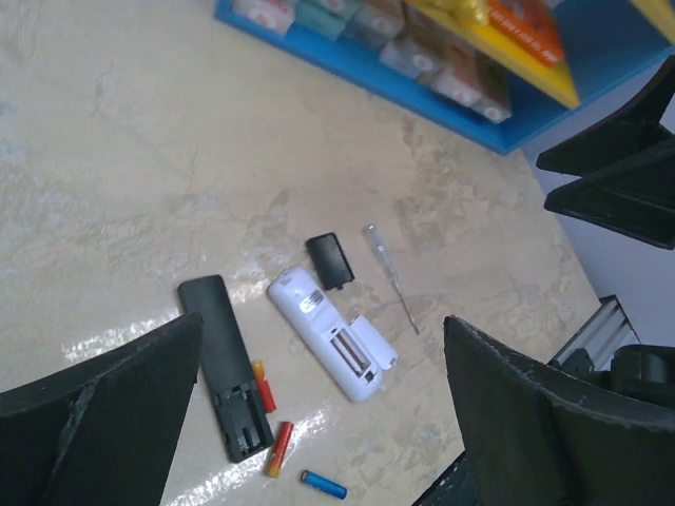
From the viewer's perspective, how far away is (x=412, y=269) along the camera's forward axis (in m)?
0.501

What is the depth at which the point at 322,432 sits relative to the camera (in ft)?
1.208

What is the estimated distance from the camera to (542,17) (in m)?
0.564

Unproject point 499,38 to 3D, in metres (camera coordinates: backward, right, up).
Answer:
(-0.512, 0.195, 0.274)

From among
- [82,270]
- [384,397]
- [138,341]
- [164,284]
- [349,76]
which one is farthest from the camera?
[349,76]

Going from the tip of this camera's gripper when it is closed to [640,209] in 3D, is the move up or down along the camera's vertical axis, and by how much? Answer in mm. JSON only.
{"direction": "up", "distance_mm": 55}

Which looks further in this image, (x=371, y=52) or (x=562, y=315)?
(x=562, y=315)

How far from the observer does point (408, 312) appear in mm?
473

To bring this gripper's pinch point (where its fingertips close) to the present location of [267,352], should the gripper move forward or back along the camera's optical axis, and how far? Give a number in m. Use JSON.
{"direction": "forward", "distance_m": 0.217}

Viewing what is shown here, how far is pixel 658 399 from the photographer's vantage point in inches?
17.36

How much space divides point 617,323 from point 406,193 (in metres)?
0.504

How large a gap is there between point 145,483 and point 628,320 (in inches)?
34.51

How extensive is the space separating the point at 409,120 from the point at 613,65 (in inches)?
11.63

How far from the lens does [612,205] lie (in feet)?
0.876

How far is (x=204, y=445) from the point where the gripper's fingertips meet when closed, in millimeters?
226

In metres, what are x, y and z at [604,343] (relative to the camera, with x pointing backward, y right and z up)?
(-0.690, 0.442, -0.147)

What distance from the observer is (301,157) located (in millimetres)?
462

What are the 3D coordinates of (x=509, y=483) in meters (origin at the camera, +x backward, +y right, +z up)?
(-0.092, 0.037, -0.051)

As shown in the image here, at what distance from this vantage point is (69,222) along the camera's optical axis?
31.2cm

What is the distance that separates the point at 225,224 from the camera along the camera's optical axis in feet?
1.260

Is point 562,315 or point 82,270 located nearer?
point 82,270

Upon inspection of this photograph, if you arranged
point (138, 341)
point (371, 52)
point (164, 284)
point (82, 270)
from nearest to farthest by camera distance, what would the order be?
point (138, 341)
point (82, 270)
point (164, 284)
point (371, 52)

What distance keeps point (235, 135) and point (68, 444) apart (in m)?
0.389

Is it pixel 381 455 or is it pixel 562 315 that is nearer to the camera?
pixel 381 455

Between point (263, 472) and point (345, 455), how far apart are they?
3.14 inches

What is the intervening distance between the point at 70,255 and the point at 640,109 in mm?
453

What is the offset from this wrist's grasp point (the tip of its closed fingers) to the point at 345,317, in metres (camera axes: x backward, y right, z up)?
(-0.274, 0.009, -0.039)
